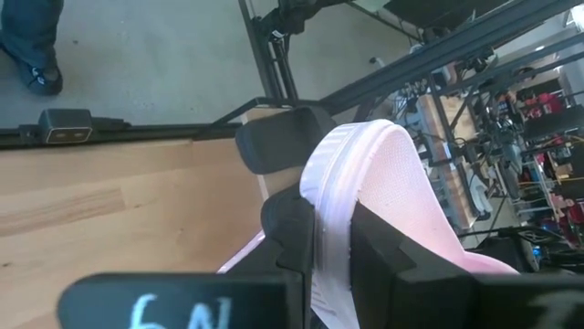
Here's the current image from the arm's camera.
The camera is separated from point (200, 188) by 0.50 meters.
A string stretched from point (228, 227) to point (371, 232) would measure 0.48 meters.
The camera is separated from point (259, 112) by 0.40 meters.
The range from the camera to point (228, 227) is 0.53 meters.
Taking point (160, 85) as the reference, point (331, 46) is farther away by 1.16 meters.
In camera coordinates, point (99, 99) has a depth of 1.17 meters.
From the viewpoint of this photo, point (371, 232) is 0.08 meters away.
